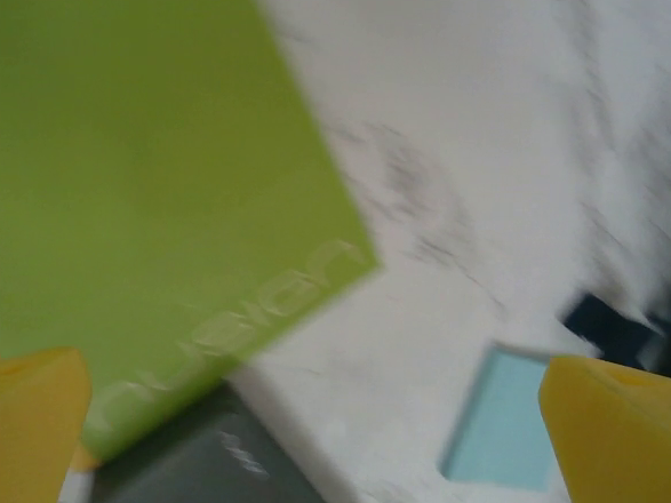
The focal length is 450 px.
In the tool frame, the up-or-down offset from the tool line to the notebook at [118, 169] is 1.9 centimeters up.
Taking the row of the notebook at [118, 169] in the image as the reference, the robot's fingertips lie below it.
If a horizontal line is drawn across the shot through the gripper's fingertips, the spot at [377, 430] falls below it.
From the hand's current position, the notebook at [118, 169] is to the left.
